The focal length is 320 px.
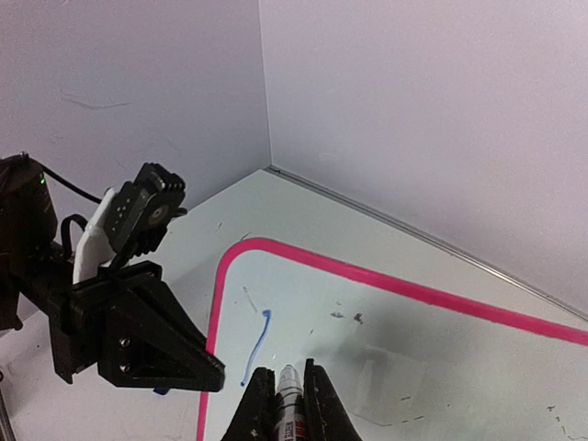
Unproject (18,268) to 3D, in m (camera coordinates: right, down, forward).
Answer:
(-0.203, 0.036, 0.178)

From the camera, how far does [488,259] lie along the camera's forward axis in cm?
49.3

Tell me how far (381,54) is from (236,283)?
1.502ft

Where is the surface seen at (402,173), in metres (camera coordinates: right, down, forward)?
(0.210, -0.087, 0.547)

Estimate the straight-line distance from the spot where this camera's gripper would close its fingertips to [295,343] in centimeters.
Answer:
6.0

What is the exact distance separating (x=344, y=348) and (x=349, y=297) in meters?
0.027

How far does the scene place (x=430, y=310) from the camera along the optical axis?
125 mm

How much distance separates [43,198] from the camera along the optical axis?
18.6 cm

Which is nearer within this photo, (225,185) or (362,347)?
(362,347)

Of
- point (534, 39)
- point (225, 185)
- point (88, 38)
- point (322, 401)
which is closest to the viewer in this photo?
point (322, 401)

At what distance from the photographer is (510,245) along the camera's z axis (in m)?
0.449

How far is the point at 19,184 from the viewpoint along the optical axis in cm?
16.4

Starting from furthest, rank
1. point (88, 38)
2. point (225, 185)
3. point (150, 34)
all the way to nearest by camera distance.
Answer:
1. point (225, 185)
2. point (150, 34)
3. point (88, 38)

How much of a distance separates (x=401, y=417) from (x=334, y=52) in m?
0.555

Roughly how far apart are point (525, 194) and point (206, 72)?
606mm

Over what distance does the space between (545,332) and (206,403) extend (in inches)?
7.80

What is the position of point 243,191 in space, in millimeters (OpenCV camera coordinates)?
(-97, -65, 692)

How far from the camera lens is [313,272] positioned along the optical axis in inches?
5.79

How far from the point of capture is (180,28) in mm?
475

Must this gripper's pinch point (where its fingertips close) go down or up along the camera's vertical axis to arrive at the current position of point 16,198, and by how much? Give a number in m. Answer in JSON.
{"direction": "up", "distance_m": 0.066}

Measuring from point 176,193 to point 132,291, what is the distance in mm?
70

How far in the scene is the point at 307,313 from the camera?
0.149 metres

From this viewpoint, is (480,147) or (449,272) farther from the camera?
(449,272)

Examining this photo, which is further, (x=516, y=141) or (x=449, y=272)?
(x=449, y=272)

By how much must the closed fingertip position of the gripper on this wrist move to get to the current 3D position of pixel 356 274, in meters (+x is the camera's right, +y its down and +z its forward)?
(0.029, -0.027, 0.045)

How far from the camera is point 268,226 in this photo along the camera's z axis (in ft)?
1.945

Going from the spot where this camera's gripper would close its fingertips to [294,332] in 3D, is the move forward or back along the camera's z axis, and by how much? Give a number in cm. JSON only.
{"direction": "forward", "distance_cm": 5.9}
